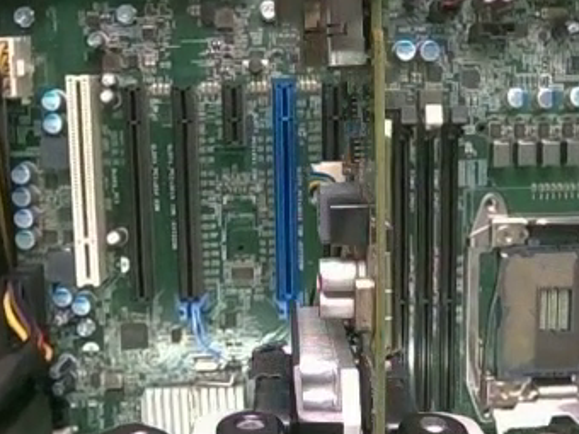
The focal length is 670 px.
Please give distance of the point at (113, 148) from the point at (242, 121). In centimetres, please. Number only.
6
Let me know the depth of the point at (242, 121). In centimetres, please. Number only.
27
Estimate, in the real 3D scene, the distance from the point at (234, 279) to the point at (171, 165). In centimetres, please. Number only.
6
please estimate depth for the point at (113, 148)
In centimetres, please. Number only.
28
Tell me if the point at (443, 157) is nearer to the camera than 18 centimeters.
No
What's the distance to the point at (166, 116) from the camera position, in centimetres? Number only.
28
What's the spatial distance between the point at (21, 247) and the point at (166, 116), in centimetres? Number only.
8
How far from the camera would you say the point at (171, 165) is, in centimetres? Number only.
28
